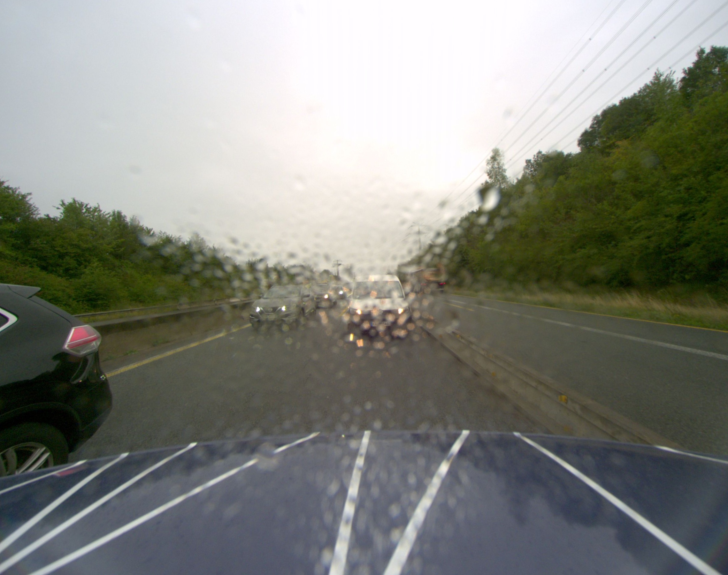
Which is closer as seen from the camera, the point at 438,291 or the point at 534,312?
the point at 534,312

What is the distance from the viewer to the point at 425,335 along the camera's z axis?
8478 mm

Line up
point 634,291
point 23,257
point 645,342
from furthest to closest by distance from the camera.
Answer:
point 23,257
point 634,291
point 645,342

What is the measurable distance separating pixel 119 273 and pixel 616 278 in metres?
50.2

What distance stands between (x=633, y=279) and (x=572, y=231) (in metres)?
5.29

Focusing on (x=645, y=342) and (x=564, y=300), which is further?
(x=564, y=300)

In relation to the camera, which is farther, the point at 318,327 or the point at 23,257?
the point at 23,257

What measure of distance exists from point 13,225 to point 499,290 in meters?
44.4

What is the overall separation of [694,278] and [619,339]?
8491mm

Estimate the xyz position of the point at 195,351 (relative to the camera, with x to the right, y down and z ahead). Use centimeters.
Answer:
(-451, 171, 787)

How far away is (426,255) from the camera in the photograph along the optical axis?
67.3 metres

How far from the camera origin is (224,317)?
12325 mm

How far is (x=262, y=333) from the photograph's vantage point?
409 inches

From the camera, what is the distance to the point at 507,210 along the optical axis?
129ft

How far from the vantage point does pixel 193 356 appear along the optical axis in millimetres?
7345

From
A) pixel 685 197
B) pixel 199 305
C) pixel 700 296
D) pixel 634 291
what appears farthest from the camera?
pixel 199 305

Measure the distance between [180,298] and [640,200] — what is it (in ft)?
163

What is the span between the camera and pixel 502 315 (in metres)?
12.6

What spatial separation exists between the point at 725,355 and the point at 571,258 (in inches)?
514

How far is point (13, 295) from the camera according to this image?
77.4 ft

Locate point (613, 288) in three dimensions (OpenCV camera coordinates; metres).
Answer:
(13.13, 0.04, 15.09)

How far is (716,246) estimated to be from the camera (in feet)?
32.6

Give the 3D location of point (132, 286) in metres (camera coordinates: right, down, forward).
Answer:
(-29.57, -0.18, 37.59)
